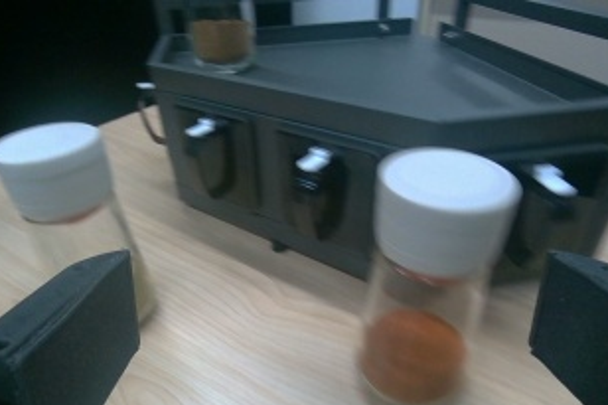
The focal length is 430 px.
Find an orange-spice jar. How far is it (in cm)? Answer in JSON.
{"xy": [449, 192], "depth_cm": 18.9}
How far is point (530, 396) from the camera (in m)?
0.27
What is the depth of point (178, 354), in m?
0.30
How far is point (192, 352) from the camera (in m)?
0.31
